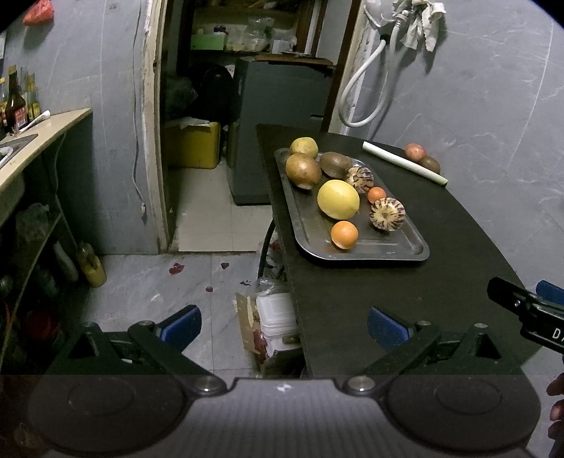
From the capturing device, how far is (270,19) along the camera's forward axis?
4.954 feet

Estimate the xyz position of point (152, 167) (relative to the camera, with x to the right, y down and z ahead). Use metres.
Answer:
(-0.532, -0.297, 0.916)

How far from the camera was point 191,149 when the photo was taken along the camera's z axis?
1706 mm

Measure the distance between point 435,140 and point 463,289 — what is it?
49.7 cm

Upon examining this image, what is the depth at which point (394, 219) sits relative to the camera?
35.8 cm

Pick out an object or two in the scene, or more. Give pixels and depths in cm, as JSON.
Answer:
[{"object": "floor", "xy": [159, 289], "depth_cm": 107.7}]

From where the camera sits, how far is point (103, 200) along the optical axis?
36.90 inches

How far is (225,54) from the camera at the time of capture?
63.77 inches

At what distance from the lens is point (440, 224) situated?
0.45 metres

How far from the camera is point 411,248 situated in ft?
1.21

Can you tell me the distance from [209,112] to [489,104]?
5.428ft

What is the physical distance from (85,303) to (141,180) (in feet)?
2.07

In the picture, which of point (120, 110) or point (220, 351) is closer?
point (120, 110)

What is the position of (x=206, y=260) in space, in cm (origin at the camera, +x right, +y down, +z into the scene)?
(-39.7, 8.9, 125.7)

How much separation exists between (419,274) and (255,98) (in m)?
1.16

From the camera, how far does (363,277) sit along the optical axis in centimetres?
31.0

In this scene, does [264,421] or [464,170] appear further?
[464,170]

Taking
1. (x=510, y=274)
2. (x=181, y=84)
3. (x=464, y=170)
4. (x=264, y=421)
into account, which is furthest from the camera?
(x=181, y=84)
